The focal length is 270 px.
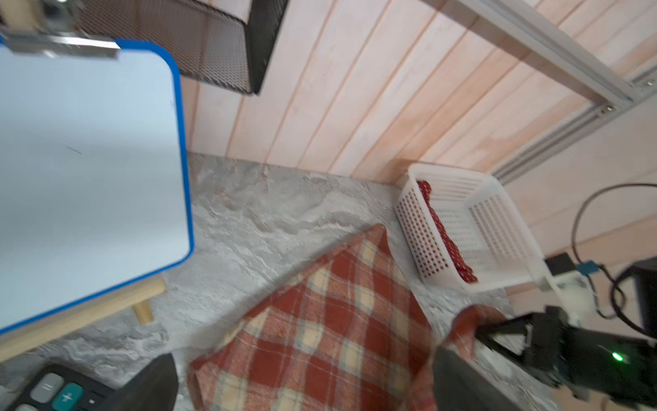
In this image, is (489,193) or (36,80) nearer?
(36,80)

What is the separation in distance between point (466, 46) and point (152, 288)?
52.9 cm

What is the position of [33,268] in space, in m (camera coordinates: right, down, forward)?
(-0.233, 0.047, 0.191)

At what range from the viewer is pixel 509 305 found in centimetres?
69.9

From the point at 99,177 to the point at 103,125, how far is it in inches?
1.55

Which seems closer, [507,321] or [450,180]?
[507,321]

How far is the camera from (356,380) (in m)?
0.403

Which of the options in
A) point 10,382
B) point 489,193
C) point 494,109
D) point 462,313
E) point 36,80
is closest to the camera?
point 36,80

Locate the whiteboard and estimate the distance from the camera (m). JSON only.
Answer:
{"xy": [49, 150], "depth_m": 0.163}

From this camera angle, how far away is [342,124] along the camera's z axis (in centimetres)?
50.4

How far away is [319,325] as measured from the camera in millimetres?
407

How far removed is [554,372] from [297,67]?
1.467 ft

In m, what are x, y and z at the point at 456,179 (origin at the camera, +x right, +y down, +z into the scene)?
(0.303, -0.058, 0.686)

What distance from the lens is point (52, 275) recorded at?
0.203 metres

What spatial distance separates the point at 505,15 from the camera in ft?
1.221

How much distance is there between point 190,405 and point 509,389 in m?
0.594

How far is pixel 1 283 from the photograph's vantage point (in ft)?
0.594

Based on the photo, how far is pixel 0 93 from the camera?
13.6 cm
